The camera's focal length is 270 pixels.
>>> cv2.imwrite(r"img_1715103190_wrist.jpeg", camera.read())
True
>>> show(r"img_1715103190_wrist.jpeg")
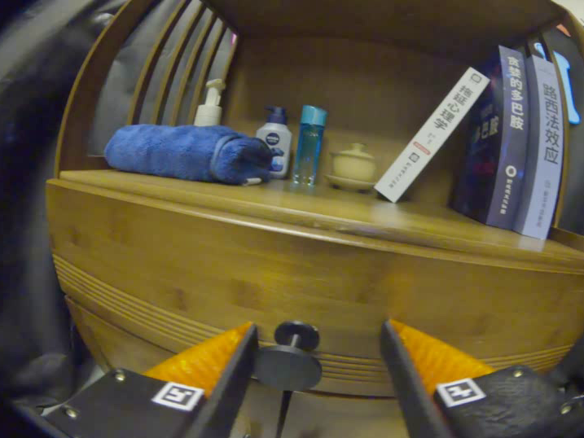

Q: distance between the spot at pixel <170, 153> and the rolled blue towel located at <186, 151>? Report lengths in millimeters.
17
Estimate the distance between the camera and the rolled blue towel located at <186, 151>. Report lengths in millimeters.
219
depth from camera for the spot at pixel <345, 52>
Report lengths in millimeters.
412
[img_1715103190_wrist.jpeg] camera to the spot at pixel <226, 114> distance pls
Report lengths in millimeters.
476
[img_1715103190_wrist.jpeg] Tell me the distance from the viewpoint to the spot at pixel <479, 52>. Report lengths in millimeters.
303
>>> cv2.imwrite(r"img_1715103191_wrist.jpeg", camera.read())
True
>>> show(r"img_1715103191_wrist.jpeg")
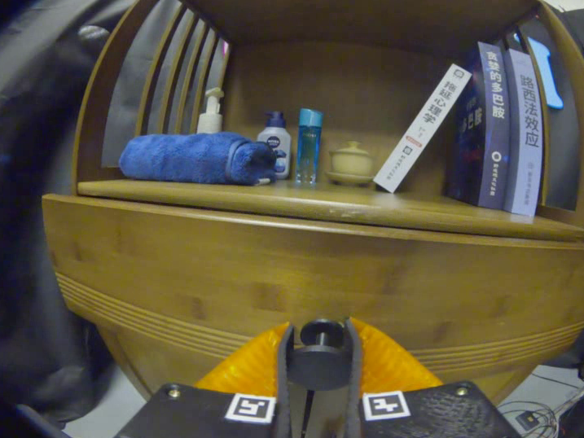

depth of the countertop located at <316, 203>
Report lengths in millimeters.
180
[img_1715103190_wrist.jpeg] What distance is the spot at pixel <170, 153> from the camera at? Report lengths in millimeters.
220
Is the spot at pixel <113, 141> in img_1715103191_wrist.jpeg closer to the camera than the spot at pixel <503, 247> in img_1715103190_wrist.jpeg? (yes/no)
no
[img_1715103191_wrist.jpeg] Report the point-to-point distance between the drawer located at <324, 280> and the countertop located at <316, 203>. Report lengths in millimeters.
60
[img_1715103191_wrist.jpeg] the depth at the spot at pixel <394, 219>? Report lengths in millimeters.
170
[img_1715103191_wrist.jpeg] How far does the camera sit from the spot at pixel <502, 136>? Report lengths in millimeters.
224
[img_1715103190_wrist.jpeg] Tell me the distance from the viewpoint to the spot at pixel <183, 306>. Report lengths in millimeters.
157
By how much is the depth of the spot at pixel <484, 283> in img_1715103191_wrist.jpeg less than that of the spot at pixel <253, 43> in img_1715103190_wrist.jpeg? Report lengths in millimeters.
296
